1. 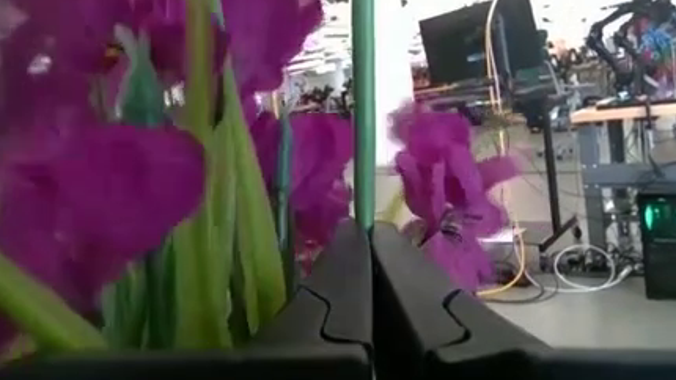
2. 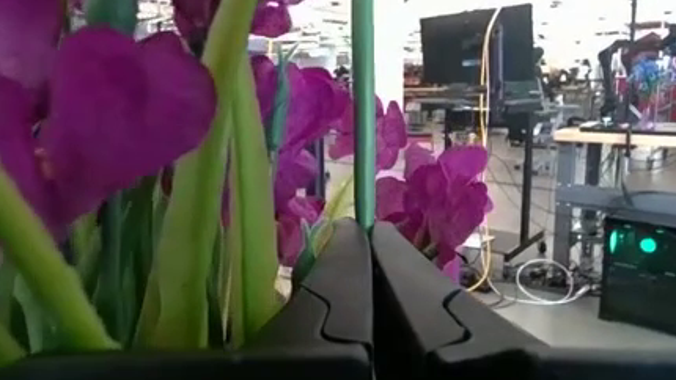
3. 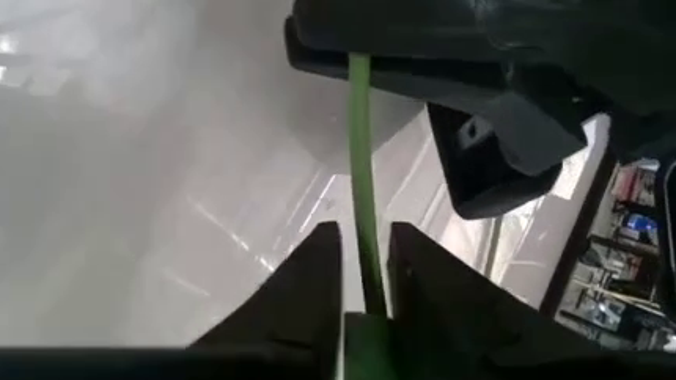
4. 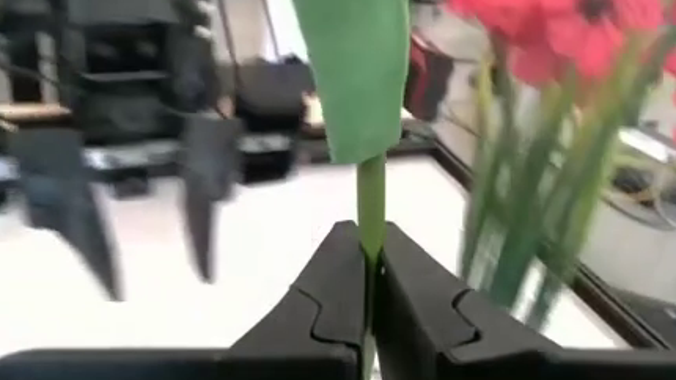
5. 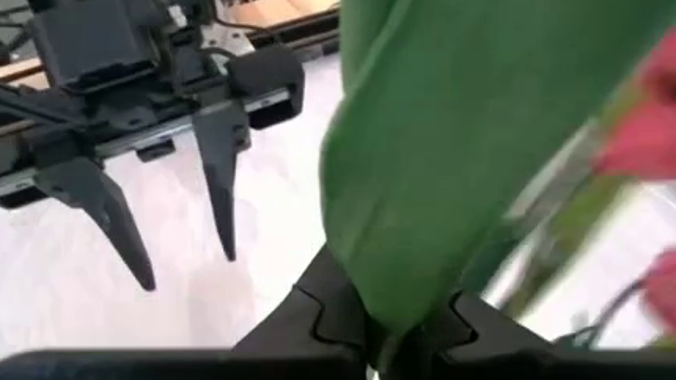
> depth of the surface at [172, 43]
0.25 m.
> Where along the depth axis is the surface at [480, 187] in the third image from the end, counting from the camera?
0.19 m.
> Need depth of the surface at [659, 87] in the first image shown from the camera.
2.78 m.
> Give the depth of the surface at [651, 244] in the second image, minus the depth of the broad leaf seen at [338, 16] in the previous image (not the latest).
2.37 m.
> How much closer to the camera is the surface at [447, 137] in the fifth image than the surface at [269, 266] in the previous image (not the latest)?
0.43 m.
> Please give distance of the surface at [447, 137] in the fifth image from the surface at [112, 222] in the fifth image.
0.24 m.
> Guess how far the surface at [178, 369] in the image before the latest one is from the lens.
0.03 m.
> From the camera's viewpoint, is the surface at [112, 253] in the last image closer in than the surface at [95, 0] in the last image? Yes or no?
No.
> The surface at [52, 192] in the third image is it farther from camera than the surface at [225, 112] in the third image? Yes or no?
No.
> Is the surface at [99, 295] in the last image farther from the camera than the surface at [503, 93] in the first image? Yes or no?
No.
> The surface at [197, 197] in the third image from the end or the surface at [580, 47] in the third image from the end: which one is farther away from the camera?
The surface at [197, 197] in the third image from the end.
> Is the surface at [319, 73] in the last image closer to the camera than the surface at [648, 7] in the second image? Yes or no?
Yes.
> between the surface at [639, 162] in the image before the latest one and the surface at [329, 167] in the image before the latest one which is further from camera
The surface at [639, 162] in the image before the latest one.
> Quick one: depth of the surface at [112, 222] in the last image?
0.26 m.
